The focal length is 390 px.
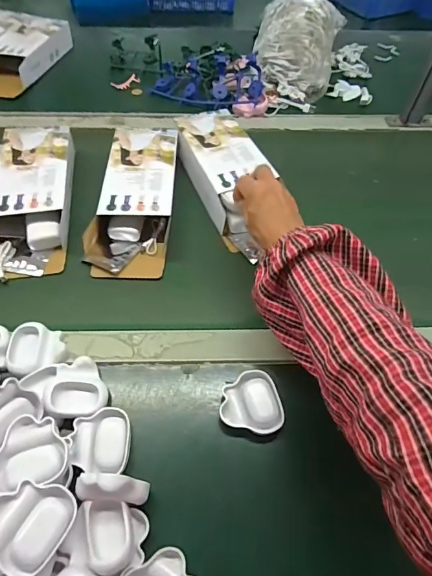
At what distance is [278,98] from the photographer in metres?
0.72

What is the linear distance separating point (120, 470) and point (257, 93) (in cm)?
62.5

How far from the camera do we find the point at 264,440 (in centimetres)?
40.5

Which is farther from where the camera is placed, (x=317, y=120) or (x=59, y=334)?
(x=317, y=120)

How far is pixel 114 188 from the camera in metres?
0.53

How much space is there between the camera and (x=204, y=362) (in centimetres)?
44.8

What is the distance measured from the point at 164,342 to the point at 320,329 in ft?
0.63

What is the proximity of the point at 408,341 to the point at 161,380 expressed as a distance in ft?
0.83

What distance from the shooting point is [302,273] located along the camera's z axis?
37.4cm

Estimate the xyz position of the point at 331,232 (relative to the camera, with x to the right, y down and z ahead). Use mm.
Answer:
(112, -54, 382)

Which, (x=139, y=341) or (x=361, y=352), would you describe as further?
(x=139, y=341)

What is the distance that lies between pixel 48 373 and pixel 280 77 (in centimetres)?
65.4

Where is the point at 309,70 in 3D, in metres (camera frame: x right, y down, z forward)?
(0.179, -0.417, 0.740)

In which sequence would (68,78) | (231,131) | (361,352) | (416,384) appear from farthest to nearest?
(68,78)
(231,131)
(361,352)
(416,384)

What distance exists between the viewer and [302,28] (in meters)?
0.72

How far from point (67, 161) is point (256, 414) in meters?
0.43

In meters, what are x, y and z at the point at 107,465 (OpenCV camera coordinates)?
(-0.101, 0.166, 0.373)

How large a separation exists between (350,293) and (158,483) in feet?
0.82

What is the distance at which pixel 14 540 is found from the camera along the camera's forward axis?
30.7cm

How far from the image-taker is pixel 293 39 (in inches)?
28.27

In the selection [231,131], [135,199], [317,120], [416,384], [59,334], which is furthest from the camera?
[317,120]

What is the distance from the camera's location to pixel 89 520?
13.22 inches
